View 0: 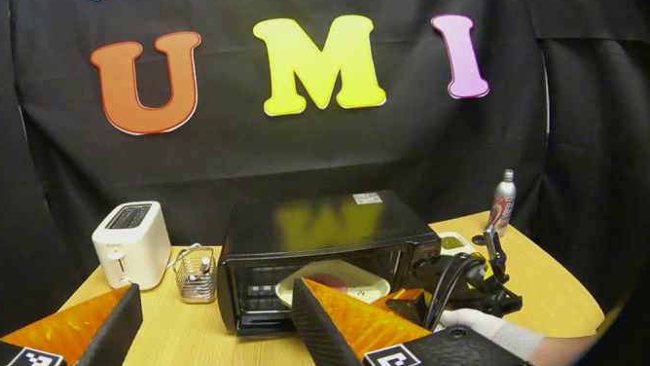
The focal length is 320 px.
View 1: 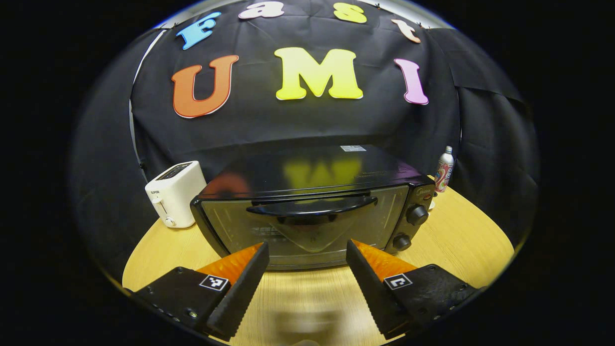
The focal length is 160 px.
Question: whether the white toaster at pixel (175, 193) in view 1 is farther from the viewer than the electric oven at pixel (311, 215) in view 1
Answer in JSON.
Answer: {"estimate": true}

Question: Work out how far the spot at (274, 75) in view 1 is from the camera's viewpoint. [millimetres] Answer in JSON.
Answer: {"estimate_mm": 451}

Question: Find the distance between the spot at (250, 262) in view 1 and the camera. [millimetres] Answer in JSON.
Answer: {"estimate_mm": 98}

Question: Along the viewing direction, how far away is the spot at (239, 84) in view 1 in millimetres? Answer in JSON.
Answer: {"estimate_mm": 439}

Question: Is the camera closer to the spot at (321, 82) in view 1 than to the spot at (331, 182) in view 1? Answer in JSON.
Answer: {"estimate": false}

